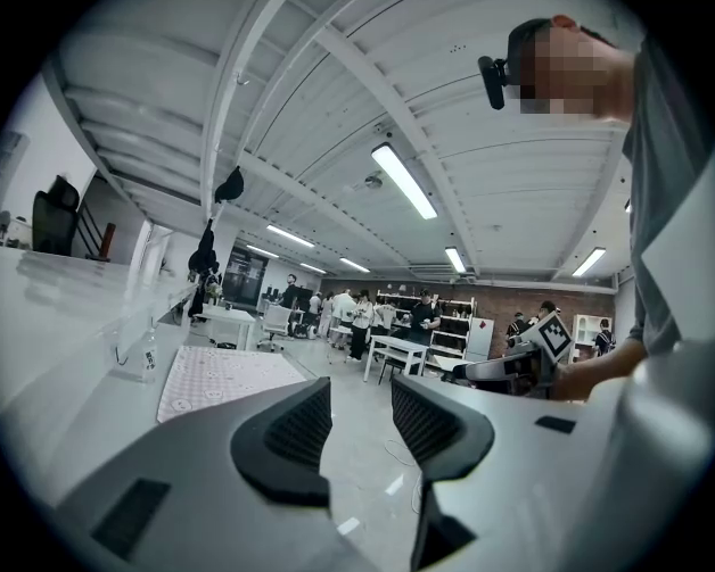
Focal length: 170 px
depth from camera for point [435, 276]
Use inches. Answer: About 176 in.
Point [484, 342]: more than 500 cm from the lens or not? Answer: No.
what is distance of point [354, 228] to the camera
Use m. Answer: About 3.32 m.
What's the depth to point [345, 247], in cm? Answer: About 463 cm.
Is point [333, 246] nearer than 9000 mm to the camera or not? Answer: Yes.
